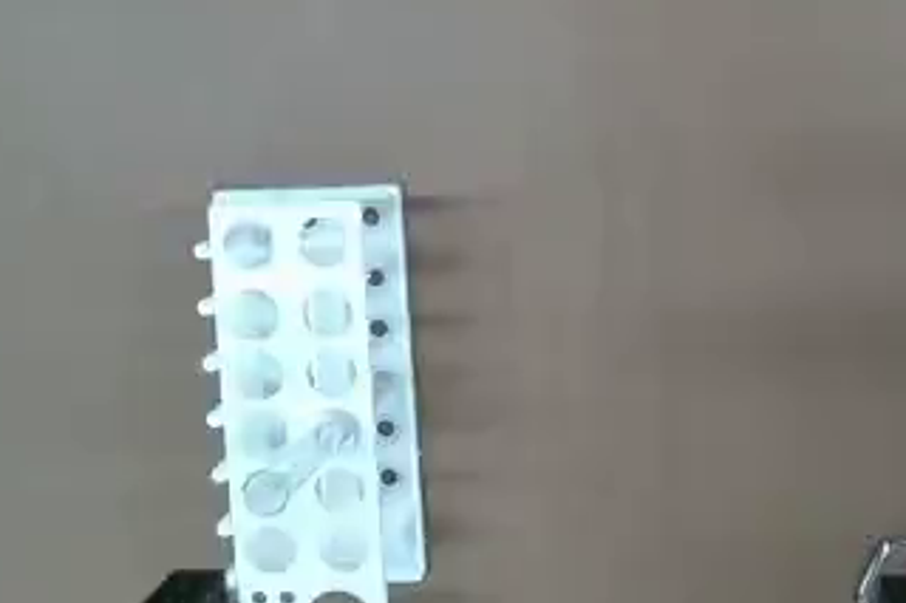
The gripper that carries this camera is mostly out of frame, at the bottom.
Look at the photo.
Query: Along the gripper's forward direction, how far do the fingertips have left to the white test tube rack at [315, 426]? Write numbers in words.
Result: thirty-four centimetres
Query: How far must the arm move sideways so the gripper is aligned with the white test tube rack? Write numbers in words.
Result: left fourteen centimetres
